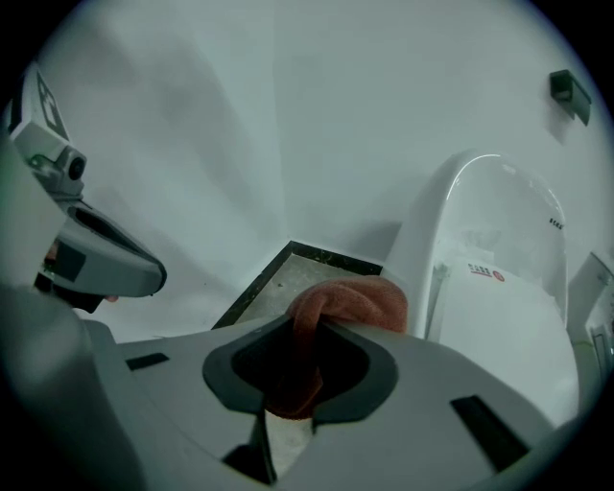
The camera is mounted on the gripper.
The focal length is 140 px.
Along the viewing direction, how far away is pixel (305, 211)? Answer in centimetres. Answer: 67.1 centimetres
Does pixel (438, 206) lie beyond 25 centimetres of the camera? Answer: no
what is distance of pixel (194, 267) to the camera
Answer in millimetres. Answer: 352 millimetres
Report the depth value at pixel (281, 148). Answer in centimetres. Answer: 54.8 centimetres
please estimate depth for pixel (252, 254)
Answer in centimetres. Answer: 57.7 centimetres
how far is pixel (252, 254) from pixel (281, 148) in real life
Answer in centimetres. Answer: 46.7 centimetres
